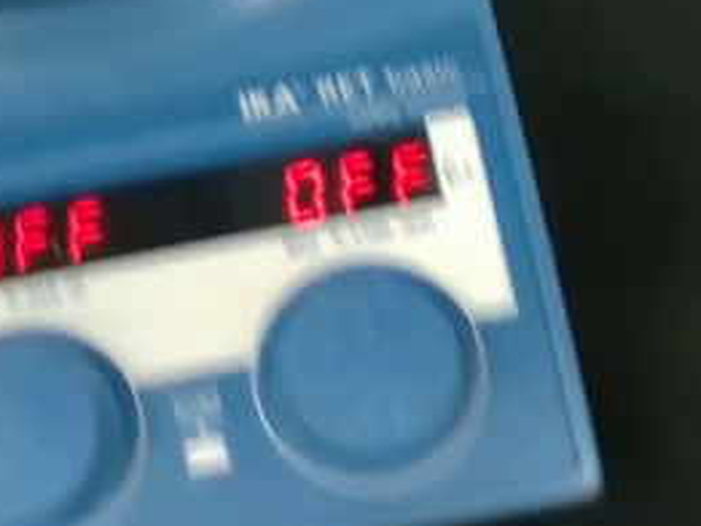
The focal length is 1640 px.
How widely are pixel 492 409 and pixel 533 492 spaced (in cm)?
1.6

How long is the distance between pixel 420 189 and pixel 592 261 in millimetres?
69

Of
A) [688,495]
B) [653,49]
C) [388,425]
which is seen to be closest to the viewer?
[388,425]

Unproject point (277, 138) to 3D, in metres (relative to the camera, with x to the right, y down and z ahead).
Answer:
(-0.014, -0.024, 0.319)

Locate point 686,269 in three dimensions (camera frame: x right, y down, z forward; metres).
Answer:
(0.074, 0.001, 0.367)

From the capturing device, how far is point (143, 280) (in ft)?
1.028

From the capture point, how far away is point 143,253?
31.5 centimetres

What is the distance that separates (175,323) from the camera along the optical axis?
0.312 m

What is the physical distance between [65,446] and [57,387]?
0.037 ft

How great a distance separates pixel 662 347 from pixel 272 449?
0.097 meters

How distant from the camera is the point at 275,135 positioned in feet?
1.048

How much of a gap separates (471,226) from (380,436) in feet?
0.144

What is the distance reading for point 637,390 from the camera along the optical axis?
35.3cm

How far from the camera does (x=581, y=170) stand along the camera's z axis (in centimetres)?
38.2

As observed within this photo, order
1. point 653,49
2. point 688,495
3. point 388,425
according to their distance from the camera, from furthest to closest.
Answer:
point 653,49 > point 688,495 > point 388,425

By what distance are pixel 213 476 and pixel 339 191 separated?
59 mm

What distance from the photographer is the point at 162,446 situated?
0.307 metres

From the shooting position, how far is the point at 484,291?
31.0 centimetres

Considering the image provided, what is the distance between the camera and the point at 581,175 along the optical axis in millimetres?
381

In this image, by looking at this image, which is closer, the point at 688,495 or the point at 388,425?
the point at 388,425

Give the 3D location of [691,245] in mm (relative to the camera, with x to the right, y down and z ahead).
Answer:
(76, -4, 370)
